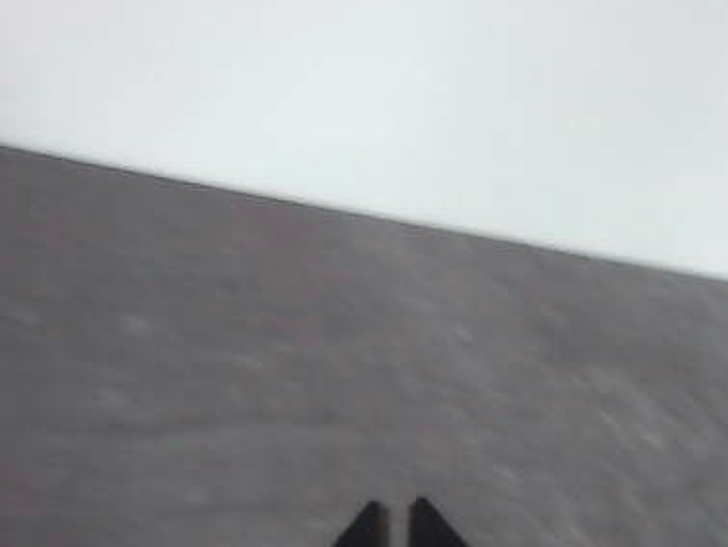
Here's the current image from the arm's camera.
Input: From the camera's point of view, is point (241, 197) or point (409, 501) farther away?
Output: Point (241, 197).
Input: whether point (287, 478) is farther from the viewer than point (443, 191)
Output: No.
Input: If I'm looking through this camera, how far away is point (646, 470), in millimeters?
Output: 658 mm.
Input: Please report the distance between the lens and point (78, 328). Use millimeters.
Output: 558 mm.
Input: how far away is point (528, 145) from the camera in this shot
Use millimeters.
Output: 832 mm.
